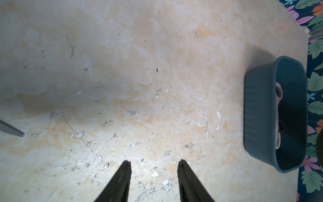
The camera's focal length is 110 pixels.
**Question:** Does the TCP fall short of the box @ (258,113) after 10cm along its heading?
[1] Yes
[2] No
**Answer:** 1

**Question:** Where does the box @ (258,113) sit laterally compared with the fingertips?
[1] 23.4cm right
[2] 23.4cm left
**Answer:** 1

